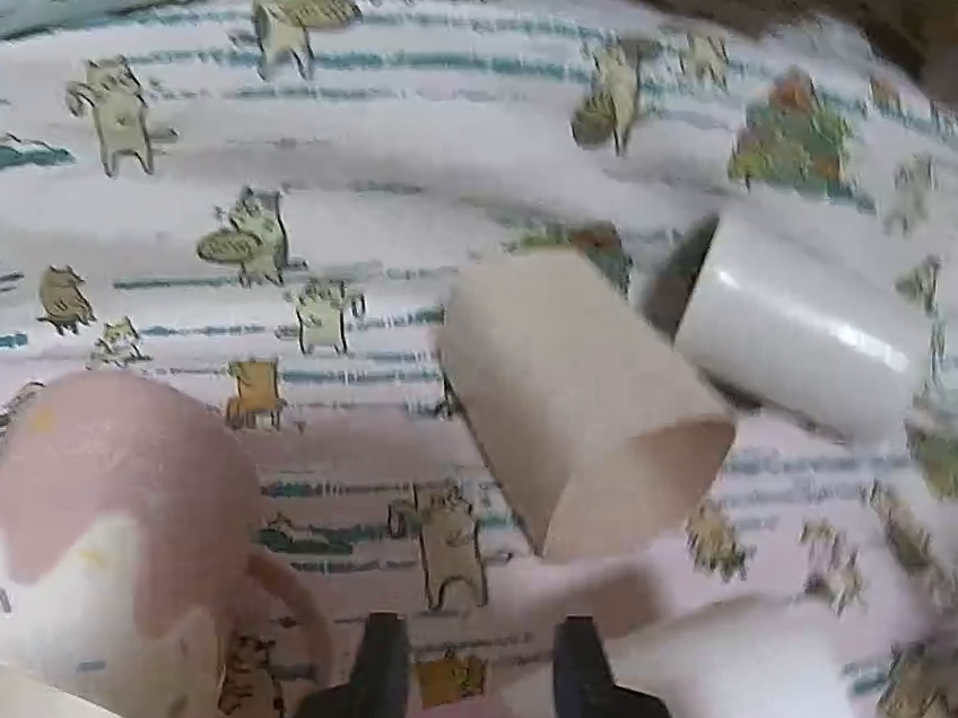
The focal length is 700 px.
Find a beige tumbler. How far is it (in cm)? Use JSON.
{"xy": [577, 412], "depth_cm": 20.5}
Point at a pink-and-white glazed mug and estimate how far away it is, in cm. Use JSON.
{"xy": [103, 537], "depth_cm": 13.7}
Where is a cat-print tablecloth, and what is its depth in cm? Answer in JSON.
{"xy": [430, 76], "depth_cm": 23.5}
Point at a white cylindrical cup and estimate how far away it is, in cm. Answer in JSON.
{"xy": [803, 346], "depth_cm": 27.1}
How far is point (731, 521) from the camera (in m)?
0.27
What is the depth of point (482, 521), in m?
0.25
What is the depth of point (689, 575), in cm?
24.7
